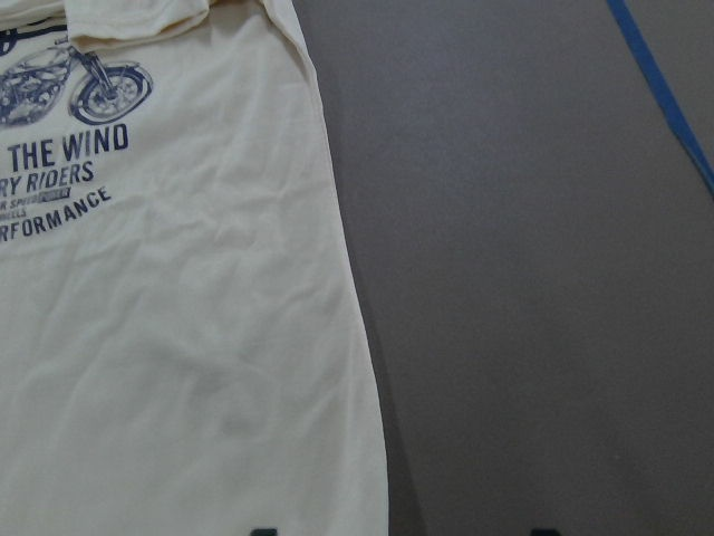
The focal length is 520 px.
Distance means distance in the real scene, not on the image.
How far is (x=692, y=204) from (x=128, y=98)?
313mm

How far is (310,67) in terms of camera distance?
0.308 meters

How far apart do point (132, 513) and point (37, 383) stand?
8.0cm

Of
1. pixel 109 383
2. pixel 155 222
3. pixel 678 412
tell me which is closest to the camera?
pixel 678 412

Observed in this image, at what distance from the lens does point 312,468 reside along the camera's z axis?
0.218 m

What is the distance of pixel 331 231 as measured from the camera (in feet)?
0.864

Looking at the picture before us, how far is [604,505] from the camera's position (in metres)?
0.203

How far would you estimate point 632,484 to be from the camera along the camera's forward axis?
205 millimetres

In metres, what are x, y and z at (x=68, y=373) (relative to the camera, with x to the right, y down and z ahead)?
(-0.138, 0.051, 0.245)

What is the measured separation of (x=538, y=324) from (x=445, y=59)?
166 mm

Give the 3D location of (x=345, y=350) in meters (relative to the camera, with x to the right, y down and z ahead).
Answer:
(-0.006, 0.038, 0.237)

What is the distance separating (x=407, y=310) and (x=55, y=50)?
0.288 m

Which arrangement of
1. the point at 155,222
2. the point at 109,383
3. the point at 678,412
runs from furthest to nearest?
the point at 155,222, the point at 109,383, the point at 678,412

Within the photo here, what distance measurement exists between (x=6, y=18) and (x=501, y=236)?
13.63 inches

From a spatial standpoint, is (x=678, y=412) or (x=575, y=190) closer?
(x=678, y=412)

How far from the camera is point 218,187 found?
0.280 m

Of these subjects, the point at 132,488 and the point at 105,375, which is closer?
the point at 132,488

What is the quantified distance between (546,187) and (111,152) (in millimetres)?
237

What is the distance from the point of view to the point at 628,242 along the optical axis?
0.808ft

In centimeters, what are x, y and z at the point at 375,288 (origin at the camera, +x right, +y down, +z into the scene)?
(0.8, 1.1, 25.0)

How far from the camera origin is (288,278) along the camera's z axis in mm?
255

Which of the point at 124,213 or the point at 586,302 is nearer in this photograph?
the point at 586,302

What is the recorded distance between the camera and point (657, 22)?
298 mm
